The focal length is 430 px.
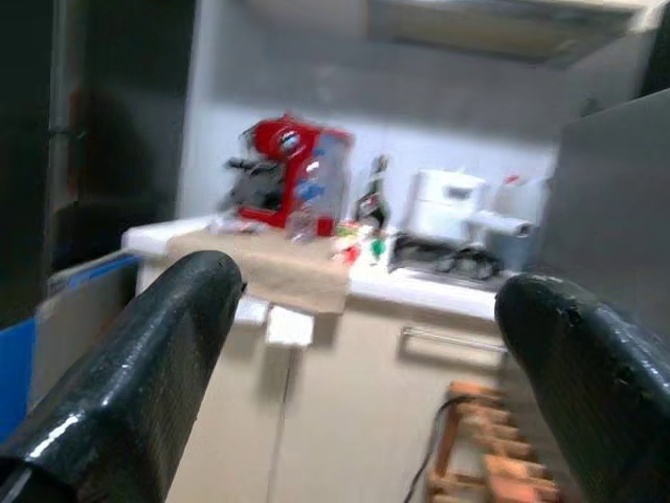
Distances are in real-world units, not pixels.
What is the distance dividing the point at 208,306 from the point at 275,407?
73.9 centimetres

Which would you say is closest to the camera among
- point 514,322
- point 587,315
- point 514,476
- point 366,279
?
point 587,315

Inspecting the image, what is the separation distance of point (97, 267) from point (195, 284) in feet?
2.373

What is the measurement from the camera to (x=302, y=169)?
969 millimetres

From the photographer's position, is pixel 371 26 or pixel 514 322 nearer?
pixel 514 322

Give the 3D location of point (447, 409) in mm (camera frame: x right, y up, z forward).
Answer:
(197, -283, 732)

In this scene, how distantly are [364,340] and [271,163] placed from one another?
517 mm

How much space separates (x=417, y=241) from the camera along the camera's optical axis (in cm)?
100.3

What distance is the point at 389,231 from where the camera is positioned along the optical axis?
3.946 ft

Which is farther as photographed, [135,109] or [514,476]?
[135,109]

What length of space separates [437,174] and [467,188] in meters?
0.075

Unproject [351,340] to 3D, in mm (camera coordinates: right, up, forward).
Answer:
(29, -164, 742)

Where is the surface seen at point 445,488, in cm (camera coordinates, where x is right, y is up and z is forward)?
(19.4, -42.4, 73.4)

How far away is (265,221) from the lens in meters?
1.002

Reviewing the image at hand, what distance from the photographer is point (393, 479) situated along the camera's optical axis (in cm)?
78.2

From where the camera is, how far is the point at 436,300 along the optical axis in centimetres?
71.7

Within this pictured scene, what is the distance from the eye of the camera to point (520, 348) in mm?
95

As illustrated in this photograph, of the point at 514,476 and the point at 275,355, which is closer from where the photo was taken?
the point at 514,476

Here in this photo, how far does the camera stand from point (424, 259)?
886 mm

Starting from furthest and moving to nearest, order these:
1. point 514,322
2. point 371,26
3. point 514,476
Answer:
point 371,26 > point 514,476 > point 514,322

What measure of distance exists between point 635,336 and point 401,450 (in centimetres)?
79.8

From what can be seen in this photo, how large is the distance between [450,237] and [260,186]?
487mm

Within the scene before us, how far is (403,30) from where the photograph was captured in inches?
41.38
